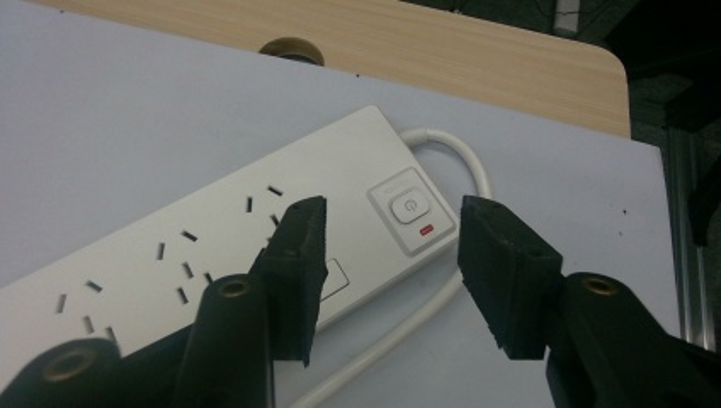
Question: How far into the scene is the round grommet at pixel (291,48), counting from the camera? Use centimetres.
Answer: Around 27.4 centimetres.

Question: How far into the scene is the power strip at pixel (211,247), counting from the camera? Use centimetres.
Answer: Around 16.8 centimetres.

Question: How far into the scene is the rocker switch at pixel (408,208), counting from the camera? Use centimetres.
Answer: Around 17.7 centimetres.

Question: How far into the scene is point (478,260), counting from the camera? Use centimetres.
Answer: Around 9.0 centimetres.

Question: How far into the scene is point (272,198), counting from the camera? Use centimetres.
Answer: Around 17.8 centimetres.

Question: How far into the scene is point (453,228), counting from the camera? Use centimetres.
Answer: Around 17.6 centimetres.

